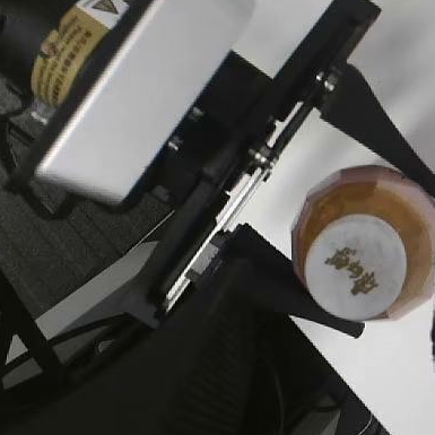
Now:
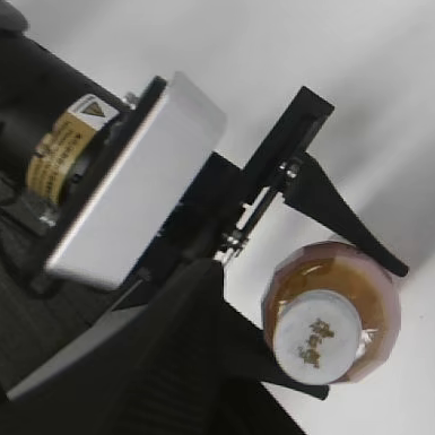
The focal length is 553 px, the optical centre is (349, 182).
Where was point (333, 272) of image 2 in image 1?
[375, 198]
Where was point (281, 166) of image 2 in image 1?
[318, 77]
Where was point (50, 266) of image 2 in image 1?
[41, 171]
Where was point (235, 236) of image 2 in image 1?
[263, 153]
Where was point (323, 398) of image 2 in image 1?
[357, 336]
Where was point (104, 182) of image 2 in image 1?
[105, 73]
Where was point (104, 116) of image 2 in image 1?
[117, 13]
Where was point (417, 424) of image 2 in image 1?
out of view
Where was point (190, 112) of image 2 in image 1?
out of view
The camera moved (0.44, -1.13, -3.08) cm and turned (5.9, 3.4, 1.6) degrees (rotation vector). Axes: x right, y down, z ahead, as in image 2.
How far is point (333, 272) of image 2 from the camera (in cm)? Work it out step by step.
Same point in image 1: (375, 198)
Lens distortion: small
With the camera's turn undone = (375, 198) rotated by (-5.9, -3.4, -1.6) degrees = (343, 255)
Parallax in y = 255 - 272 = -17 px
Pixels from centre = 255 - 182 = 73 px
Depth = (focal length * move down - pixels from centre * move ahead) / parallax = (553 * (-1.13) - 73 * (-3.08)) / (-17) = (-624.89 - (-224.84)) / (-17) = -400.05 / (-17) = 23.5 cm
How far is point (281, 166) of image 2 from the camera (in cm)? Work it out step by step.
Same point in image 1: (318, 77)
Lens distortion: small
With the camera's turn undone = (318, 77) rotated by (-5.9, -3.4, -1.6) degrees = (283, 136)
Parallax in y = 136 - 166 = -30 px
Pixels from centre = 136 - 182 = -46 px
Depth = (focal length * move down - pixels from centre * move ahead) / parallax = (553 * (-1.13) - (-46) * (-3.08)) / (-30) = (-624.89 - 141.68) / (-30) = -766.57 / (-30) = 25.6 cm
